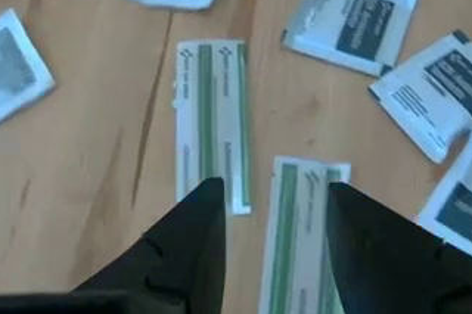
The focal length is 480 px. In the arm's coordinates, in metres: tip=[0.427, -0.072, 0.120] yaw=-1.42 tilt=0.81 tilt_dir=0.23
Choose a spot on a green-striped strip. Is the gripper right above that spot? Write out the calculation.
Green-striped strip: at (306, 261)
Spot straight below the gripper: (281, 271)
Offset right in the image: about 0.011 m
Offset up in the image: about 0.003 m
Image right, in the arm's axes = (cos(yaw), sin(yaw)) = (cos(-1.42), sin(-1.42)) = (0.150, -0.989)
Image up, in the arm's axes = (-sin(yaw), cos(yaw)) = (0.989, 0.150)
Move = offset right * image right + offset up * image up = 0.011 * (0.150, -0.989) + 0.003 * (0.989, 0.150) = (0.005, -0.010) m
Goal = tip + move = (0.427, -0.072) + (0.005, -0.010) = (0.432, -0.082) m
Distance to move = sqrt(0.005^2 + (-0.010)^2) = 0.011 m
Lined up (within 0.02 m)? 0.011 < 0.02, so yes
